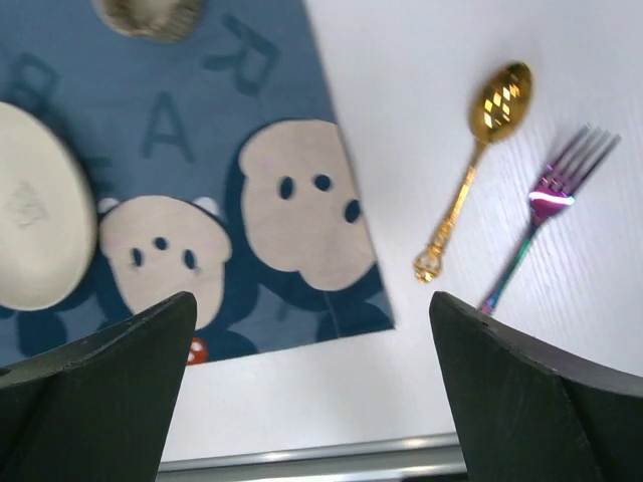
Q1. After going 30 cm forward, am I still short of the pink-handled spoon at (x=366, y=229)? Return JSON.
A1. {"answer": null}

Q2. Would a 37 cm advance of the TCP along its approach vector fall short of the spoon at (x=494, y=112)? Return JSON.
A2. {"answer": false}

